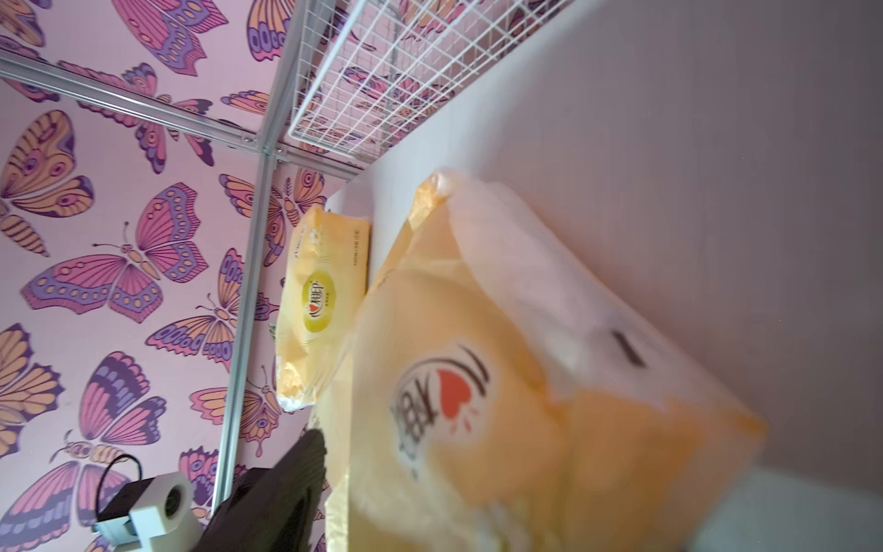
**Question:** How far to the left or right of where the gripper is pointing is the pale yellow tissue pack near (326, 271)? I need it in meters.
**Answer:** 0.075 to the left

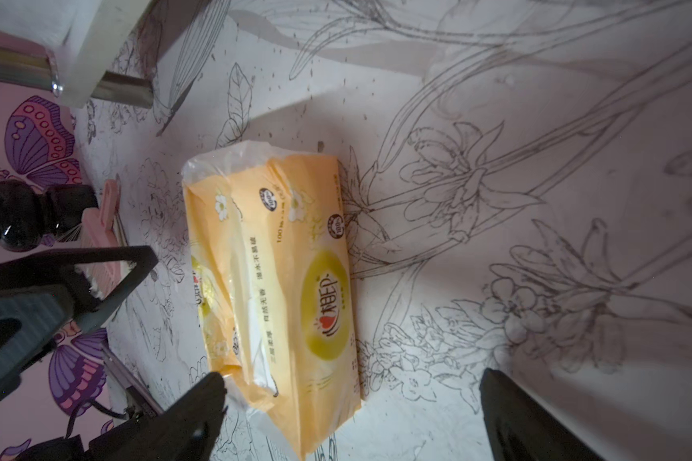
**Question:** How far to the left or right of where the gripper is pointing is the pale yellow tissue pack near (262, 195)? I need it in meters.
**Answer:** 0.037 to the left

